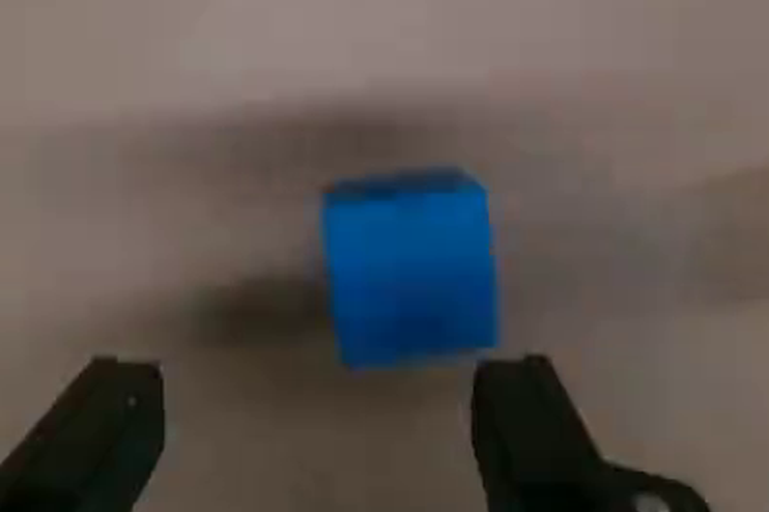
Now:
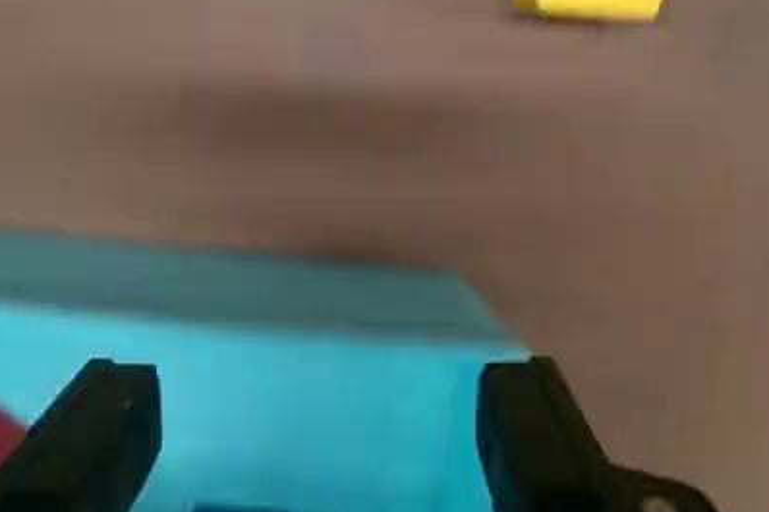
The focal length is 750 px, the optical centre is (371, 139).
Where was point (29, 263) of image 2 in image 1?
out of view
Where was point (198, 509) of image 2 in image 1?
out of view
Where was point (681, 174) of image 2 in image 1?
out of view
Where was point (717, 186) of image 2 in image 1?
out of view
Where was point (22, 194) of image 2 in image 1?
out of view
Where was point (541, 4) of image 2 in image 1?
out of view
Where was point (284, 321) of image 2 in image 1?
out of view
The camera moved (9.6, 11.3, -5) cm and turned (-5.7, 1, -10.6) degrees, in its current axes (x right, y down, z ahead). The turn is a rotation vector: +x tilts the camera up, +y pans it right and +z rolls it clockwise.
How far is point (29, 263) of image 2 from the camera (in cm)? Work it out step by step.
Match in image 1: out of view, so can't triangulate
Estimated depth ≈ 30.1 cm
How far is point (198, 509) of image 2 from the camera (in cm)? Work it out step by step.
Match in image 1: out of view, so can't triangulate
Estimated depth ≈ 37.1 cm
